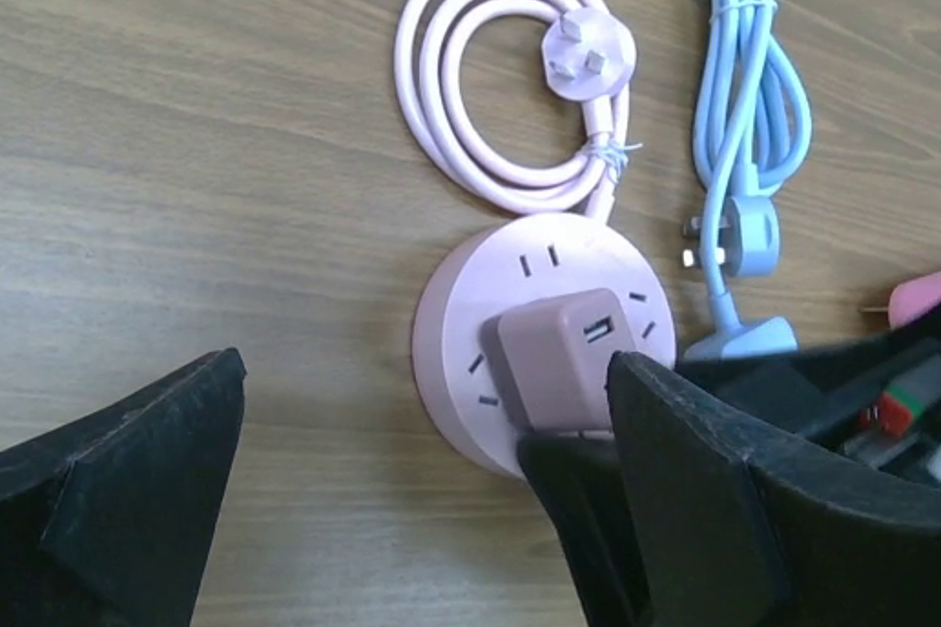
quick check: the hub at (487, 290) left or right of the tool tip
Horizontally, the hub at (487, 290) is offset from the gripper to the right.
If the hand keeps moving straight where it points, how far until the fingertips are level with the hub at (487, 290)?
The approach-axis offset between the TCP and the hub at (487, 290) is 75 mm.
